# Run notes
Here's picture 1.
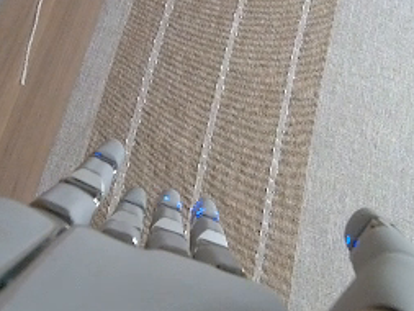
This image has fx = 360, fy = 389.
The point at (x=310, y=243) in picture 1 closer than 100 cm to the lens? yes
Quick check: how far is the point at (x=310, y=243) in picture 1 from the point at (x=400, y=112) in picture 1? 26.6 cm
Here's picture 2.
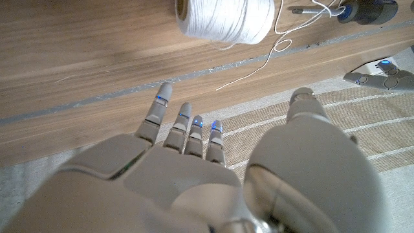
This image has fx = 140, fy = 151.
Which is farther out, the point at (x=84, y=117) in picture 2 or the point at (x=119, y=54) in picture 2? the point at (x=84, y=117) in picture 2
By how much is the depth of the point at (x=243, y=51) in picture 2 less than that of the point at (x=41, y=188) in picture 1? 18.9 cm
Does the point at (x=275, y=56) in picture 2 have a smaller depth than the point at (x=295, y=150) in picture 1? yes
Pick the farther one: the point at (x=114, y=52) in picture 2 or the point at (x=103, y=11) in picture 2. the point at (x=114, y=52) in picture 2
